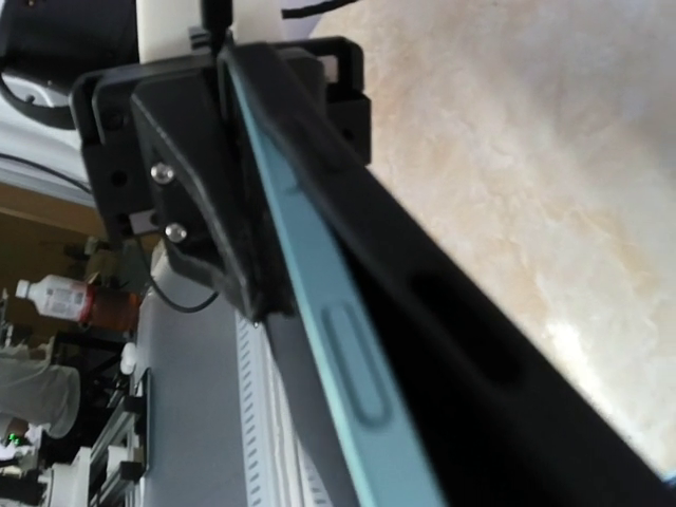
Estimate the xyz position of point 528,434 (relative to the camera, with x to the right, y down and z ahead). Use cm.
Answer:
(1.9, 1.7, 4.8)

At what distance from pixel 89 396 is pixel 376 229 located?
3.624 m

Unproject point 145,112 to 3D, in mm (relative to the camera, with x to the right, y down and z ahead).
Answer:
(-51, -39, 140)

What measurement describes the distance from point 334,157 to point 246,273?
44 millimetres

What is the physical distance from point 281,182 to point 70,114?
0.824 feet

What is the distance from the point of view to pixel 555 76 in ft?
0.874

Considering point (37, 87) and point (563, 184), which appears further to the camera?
point (563, 184)

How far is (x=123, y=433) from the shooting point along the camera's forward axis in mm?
875

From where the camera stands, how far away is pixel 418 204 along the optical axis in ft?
1.126

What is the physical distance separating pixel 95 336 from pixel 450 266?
13.147 ft

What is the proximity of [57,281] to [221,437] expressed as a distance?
1.875ft

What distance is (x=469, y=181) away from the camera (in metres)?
0.307

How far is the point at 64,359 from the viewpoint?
3.457m

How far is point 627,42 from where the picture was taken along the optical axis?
0.753 feet

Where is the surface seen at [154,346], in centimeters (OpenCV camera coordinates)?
(-28.2, 14.8, 82.4)

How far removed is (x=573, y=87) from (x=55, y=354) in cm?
334.6

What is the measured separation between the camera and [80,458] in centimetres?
97.8

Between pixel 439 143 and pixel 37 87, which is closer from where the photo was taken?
pixel 37 87

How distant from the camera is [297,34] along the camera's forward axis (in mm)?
625

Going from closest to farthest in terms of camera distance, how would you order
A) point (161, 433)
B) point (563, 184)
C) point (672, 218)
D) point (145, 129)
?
point (145, 129) → point (672, 218) → point (563, 184) → point (161, 433)

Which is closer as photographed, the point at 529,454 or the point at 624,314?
the point at 529,454

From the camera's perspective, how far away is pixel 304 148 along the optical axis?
0.083 metres

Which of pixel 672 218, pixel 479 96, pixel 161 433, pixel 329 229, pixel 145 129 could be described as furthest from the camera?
pixel 161 433
